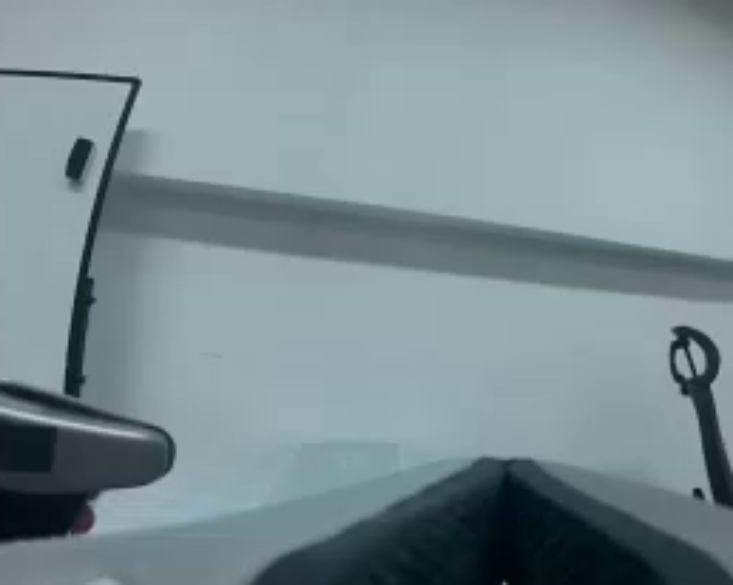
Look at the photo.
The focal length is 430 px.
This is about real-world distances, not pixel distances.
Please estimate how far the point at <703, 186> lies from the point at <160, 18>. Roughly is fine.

2.2 metres

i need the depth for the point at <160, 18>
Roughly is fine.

1.4 metres

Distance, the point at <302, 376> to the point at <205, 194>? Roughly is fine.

0.7 metres

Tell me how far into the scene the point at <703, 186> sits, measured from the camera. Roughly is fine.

1.4 metres

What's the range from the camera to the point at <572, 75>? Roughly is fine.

1.4 metres

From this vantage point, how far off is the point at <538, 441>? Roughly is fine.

1.4 metres

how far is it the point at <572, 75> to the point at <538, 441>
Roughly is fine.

1.4 metres

